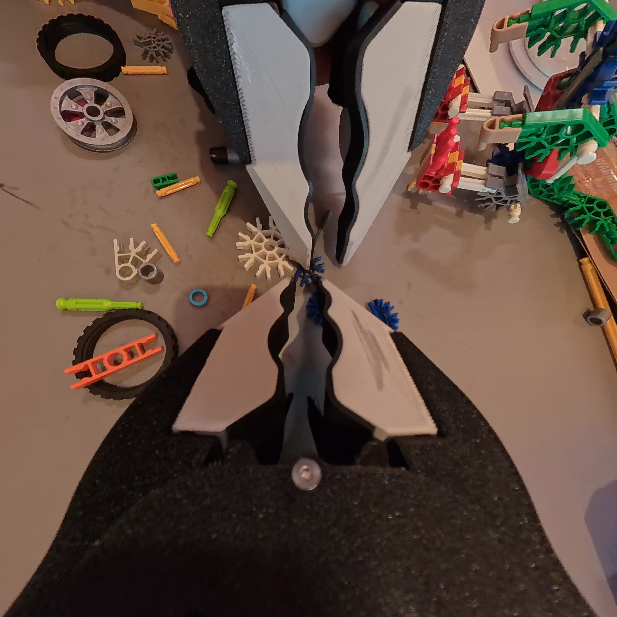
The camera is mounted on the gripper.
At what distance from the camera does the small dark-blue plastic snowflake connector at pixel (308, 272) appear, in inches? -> Approximately 6.1 in.
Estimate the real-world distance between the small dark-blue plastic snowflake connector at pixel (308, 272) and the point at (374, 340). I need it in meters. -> Approximately 0.075 m.
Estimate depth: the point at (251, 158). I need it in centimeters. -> Approximately 10.0 cm.
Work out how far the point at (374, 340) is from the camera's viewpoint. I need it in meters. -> Approximately 0.091 m.
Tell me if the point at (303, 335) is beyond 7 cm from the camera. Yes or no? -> Yes.
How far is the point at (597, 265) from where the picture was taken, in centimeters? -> Approximately 18.2 cm.
